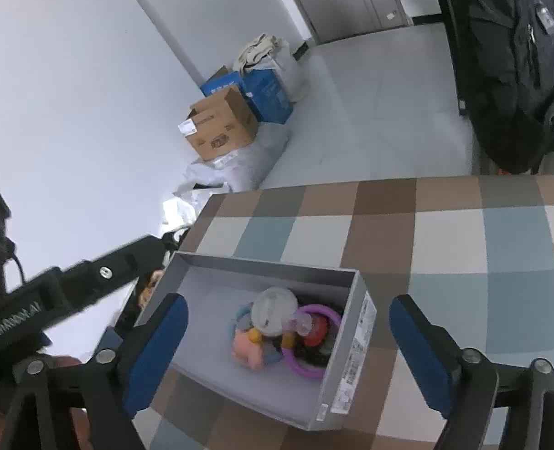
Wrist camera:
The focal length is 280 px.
Input: Which one is deeper in the image, the surface at (212, 430) or the surface at (119, 329)?
Output: It's the surface at (119, 329).
Input: Need depth of the surface at (301, 440) from the camera. Round it.
Output: Maybe 0.15 metres.
Input: Estimate depth: the surface at (443, 140). Round it.
Output: Roughly 0.79 metres.
Input: Taking 0.1 metres as the threshold, is the surface at (310, 254) beyond it from the camera?
Output: Yes
